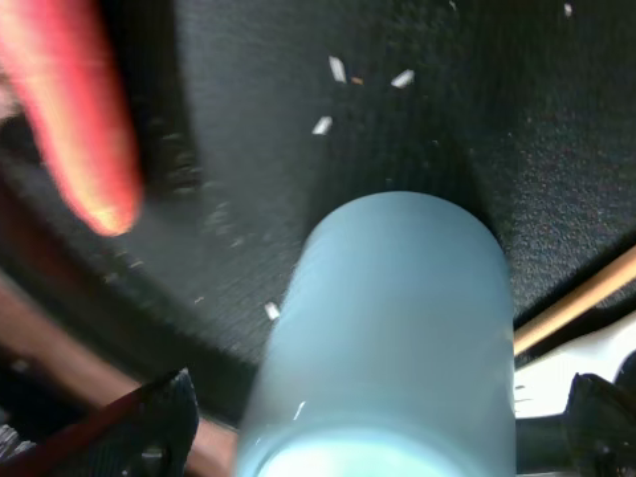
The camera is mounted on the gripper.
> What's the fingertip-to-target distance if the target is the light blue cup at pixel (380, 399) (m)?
0.001 metres
